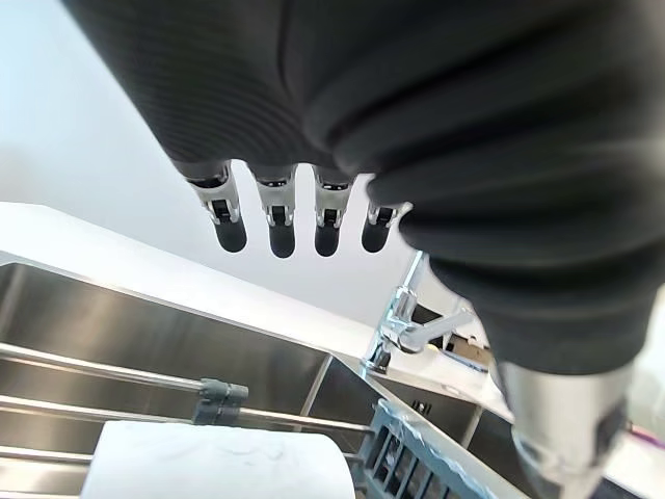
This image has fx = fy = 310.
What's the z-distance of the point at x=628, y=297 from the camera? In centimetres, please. 6.6 centimetres
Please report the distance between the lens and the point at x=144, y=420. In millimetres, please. 280 millimetres
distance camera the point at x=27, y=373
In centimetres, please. 25.4 centimetres
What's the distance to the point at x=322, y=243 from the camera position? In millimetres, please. 237 millimetres
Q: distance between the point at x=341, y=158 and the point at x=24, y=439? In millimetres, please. 273 millimetres
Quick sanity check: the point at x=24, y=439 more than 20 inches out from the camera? nope
